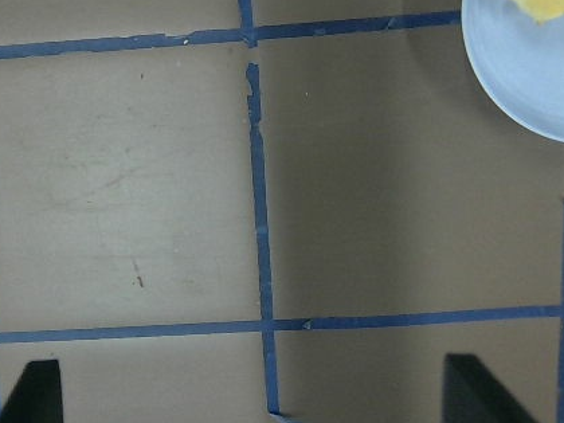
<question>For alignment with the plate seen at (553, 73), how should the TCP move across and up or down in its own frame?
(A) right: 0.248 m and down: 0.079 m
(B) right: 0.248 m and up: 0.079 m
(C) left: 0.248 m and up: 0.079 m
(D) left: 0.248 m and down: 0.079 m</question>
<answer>(B) right: 0.248 m and up: 0.079 m</answer>
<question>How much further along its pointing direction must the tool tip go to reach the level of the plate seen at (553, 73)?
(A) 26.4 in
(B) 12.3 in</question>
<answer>(B) 12.3 in</answer>
